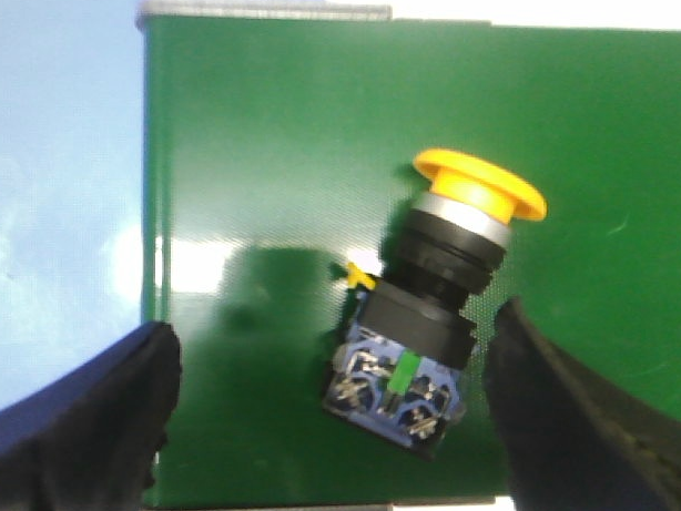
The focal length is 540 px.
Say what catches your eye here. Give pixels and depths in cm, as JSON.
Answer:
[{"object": "green belt", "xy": [274, 159], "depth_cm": 17.2}]

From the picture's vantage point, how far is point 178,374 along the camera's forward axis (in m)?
0.116

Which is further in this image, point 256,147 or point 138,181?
point 138,181

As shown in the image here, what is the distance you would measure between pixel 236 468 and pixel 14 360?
0.407ft

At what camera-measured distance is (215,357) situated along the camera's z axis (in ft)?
0.556

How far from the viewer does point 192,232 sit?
0.170 metres

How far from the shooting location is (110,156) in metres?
0.235

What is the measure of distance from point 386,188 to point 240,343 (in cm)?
6.7

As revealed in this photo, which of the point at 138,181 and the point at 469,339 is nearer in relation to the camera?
the point at 469,339

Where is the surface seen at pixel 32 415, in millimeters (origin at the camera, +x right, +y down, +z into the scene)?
(-42, 22, 75)

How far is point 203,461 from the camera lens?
168mm

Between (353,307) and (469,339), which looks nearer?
(469,339)

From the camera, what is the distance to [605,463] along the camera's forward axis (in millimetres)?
76

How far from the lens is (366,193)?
0.173m

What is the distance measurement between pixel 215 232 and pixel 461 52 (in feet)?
0.323

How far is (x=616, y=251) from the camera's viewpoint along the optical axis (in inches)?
7.01

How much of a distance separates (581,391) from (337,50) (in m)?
0.129

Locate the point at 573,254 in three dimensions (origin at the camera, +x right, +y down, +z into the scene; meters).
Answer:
(0.076, 0.000, 0.177)
